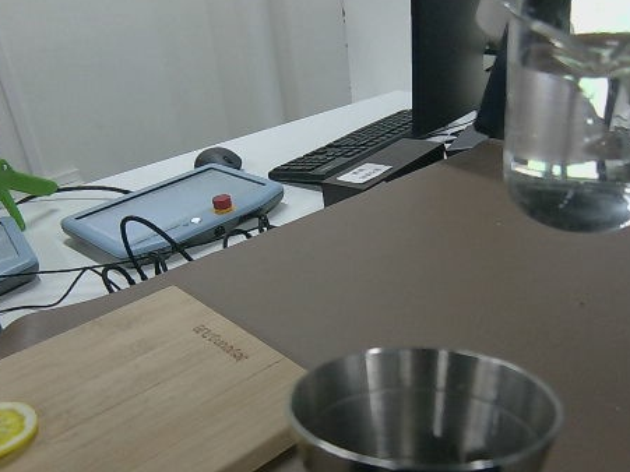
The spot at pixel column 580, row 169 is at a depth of 162mm.
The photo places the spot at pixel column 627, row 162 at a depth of 159mm.
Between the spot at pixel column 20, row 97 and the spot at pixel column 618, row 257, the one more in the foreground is the spot at pixel column 618, row 257.
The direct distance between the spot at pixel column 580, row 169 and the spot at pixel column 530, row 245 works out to 490mm.
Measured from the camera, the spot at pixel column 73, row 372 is 495mm away.
